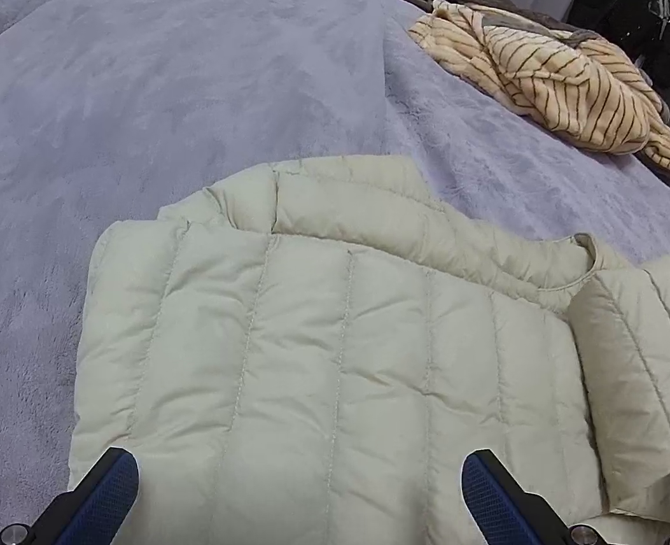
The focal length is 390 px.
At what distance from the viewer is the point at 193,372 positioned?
0.147 meters

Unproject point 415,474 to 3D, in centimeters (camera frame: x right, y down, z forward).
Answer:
(3.5, 8.1, 14.3)

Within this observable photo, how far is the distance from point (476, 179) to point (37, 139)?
1.178 feet

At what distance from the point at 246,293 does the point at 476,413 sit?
117 millimetres

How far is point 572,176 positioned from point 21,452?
0.532 meters

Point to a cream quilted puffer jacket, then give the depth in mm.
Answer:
(328,363), 165 mm

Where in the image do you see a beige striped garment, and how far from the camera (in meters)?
(550, 83), 0.424 meters

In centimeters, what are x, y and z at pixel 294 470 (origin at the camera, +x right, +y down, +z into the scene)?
(-1.5, 7.5, 13.5)

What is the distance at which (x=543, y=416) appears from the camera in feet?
0.568

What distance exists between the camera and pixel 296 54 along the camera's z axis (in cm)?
35.8

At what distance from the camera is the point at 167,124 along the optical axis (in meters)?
0.256

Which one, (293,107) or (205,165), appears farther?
(293,107)

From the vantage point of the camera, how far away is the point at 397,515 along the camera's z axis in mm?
132

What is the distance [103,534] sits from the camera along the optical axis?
0.069 metres

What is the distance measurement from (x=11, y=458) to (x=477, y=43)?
676 millimetres

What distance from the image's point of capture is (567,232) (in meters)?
0.312

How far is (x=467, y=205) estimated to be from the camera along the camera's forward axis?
295 millimetres

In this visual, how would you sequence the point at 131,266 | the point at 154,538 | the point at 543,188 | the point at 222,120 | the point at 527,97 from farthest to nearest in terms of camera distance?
the point at 527,97, the point at 543,188, the point at 222,120, the point at 131,266, the point at 154,538

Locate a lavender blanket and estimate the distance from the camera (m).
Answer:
(41,191), 0.203 m

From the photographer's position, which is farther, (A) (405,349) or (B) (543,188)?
(B) (543,188)
